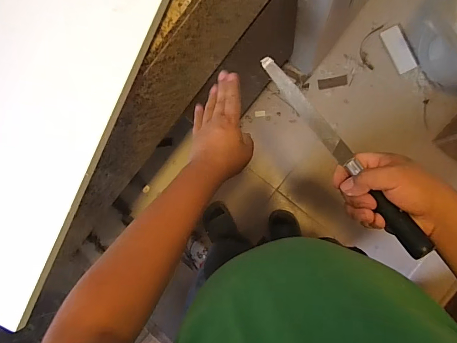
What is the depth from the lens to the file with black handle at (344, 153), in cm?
41.6
